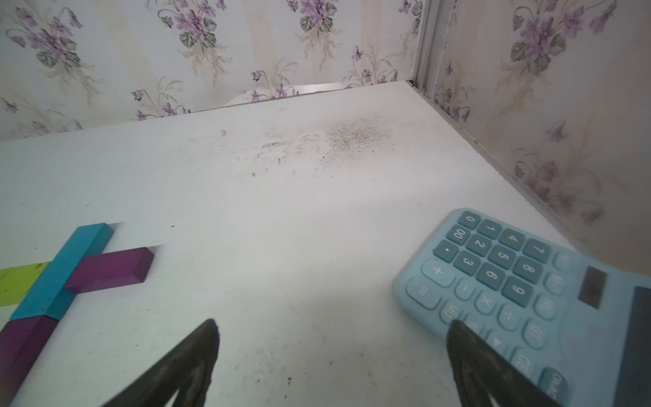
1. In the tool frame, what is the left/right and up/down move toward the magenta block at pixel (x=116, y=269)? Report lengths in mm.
To center the magenta block at pixel (x=116, y=269) on the tool axis, the gripper moves 192 millimetres left and 55 millimetres down.
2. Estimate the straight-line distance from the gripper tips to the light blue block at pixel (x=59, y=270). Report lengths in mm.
It's 274 millimetres.
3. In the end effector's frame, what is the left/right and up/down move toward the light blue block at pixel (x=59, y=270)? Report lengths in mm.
Move the gripper 249 millimetres left and 60 millimetres down.
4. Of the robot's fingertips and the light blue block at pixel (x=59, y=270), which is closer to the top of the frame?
The light blue block at pixel (x=59, y=270) is closer to the top edge than the robot's fingertips.
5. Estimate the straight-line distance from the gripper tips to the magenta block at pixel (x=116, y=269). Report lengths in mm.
It's 221 millimetres.
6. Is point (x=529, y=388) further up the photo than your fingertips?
No.
